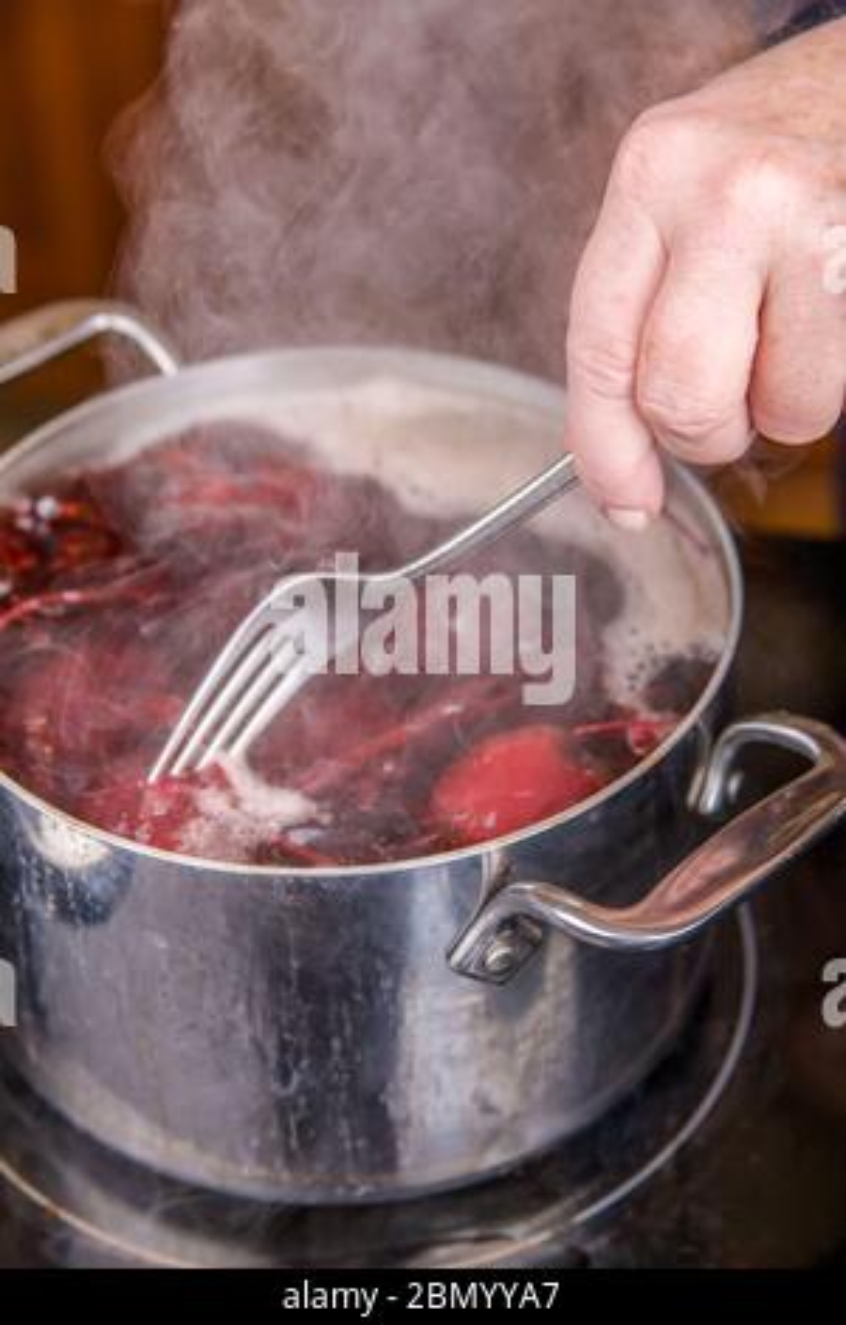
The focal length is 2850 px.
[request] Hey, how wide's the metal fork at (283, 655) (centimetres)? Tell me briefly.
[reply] That'd be about 2.2 centimetres.
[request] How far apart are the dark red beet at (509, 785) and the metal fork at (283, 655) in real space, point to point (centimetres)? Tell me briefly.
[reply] It's about 6.6 centimetres.
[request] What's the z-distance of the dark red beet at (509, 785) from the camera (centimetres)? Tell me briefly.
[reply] Somewhere near 70.3 centimetres.
